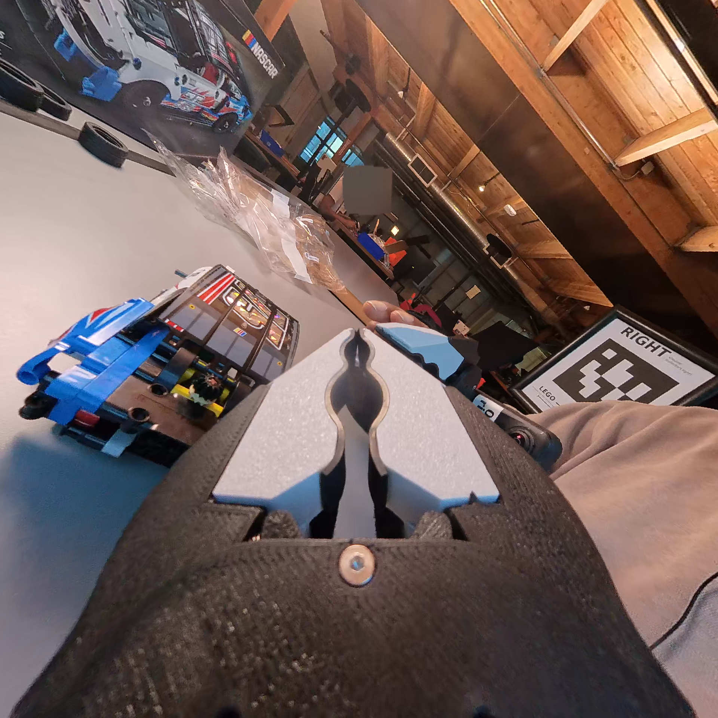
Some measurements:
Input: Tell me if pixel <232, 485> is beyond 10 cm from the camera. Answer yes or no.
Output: No
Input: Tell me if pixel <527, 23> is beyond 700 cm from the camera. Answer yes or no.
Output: No
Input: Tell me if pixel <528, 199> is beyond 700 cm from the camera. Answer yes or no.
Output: No
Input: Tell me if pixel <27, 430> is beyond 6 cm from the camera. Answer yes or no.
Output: Yes
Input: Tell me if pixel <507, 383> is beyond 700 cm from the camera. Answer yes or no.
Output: No
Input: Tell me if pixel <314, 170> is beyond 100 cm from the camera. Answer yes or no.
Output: Yes
